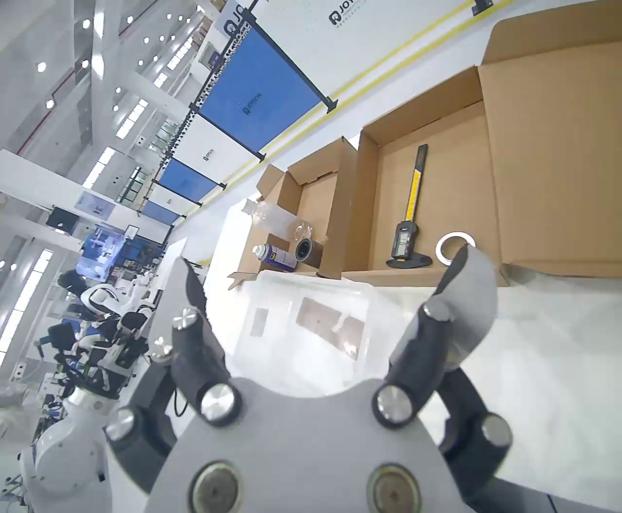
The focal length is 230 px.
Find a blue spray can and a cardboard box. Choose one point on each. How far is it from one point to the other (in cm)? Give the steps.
Blue spray can: pixel (285, 261), depth ≈ 54.8 cm
Cardboard box: pixel (523, 132), depth ≈ 25.3 cm
Difference in the image plane ≈ 34.6 cm
Depth difference = 54.8 - 25.3 = 29.5 cm
Total distance = sqrt(difference in the image plane^2 + depth difference^2) = sqrt(34.6^2 + 29.5^2) = 45.5 cm
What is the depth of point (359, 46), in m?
1.961
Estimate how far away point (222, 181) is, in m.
4.569
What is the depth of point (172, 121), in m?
5.374
